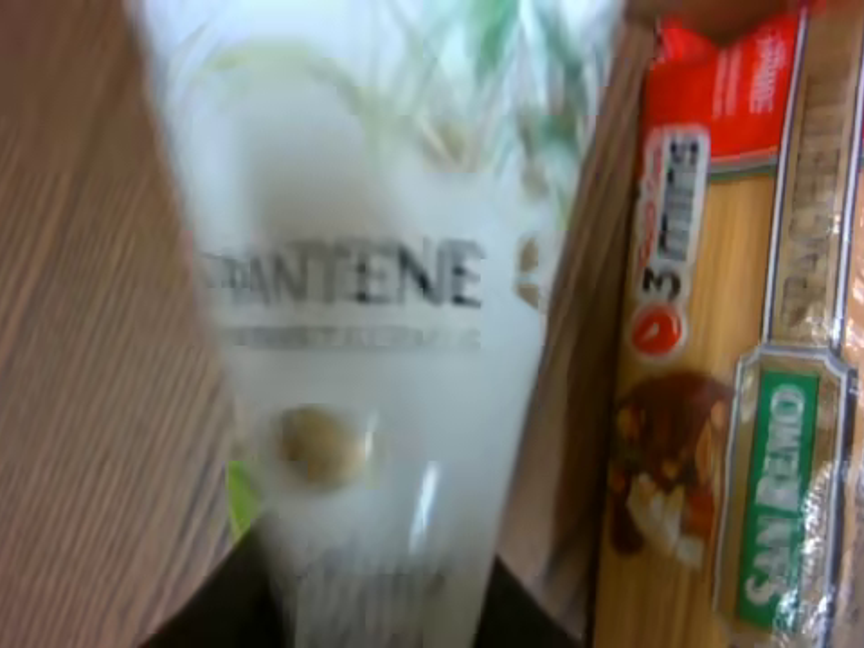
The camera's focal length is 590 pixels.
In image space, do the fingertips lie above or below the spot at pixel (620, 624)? above
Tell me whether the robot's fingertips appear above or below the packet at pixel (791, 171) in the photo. below
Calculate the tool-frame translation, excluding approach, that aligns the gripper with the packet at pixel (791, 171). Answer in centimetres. 11.6 cm to the right, 4.3 cm up
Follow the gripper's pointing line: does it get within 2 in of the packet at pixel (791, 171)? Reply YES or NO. NO
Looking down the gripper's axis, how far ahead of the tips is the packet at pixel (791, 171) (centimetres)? 8.8 cm
